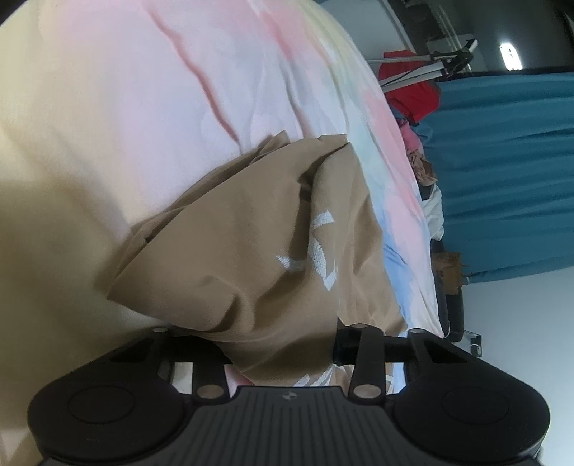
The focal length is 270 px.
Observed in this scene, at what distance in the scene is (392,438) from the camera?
4.5 centimetres

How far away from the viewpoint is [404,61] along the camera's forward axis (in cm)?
99.0

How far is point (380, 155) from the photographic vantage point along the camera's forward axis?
0.471 meters

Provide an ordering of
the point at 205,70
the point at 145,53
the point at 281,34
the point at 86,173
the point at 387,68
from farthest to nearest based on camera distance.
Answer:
the point at 387,68
the point at 281,34
the point at 205,70
the point at 145,53
the point at 86,173

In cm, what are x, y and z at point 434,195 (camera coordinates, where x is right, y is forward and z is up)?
(80.6, 130.8, 30.6)

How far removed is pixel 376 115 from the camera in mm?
493

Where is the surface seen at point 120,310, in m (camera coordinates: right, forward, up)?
(-0.076, 0.101, -0.027)

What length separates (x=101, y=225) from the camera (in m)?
0.097

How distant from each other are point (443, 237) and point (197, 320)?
2.131 m

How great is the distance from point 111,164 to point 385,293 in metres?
0.257

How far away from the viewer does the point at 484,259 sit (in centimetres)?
177.2

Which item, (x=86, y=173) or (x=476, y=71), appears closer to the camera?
(x=86, y=173)

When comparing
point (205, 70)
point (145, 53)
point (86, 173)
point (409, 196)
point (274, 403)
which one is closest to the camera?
point (274, 403)

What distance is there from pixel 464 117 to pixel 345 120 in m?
1.456

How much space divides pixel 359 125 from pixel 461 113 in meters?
1.389

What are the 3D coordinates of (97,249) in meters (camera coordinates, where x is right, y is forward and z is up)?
(-0.084, 0.095, 0.000)

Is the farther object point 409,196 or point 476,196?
point 476,196

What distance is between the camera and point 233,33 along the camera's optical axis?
184 mm

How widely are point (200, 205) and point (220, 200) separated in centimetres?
1.1

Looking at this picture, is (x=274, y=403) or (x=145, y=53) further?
(x=145, y=53)

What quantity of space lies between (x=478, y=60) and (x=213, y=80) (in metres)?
1.909

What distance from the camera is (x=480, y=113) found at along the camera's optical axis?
1160mm

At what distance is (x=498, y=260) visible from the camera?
67.21 inches
